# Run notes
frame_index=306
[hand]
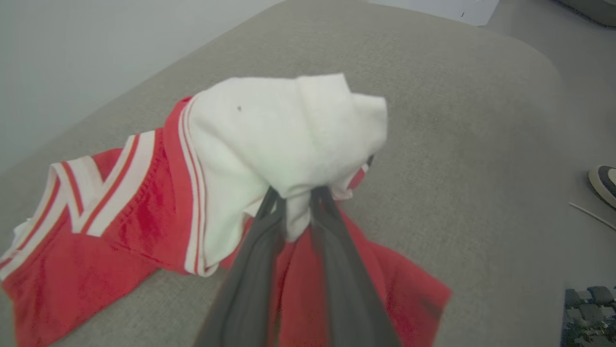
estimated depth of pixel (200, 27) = 490 mm
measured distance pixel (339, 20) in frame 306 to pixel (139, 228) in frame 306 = 419 mm
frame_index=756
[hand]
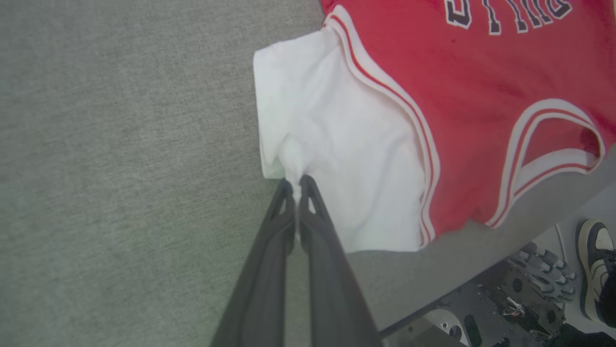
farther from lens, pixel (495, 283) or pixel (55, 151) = pixel (495, 283)
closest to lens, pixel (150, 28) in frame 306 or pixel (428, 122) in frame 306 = pixel (428, 122) in frame 306
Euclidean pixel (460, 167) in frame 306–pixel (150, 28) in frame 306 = 539 mm
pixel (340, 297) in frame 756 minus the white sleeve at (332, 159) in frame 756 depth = -89 mm
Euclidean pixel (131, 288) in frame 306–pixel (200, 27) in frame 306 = 510 mm
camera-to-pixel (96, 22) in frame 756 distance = 127 mm
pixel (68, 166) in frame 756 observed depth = 117 mm
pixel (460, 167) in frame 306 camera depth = 201 mm
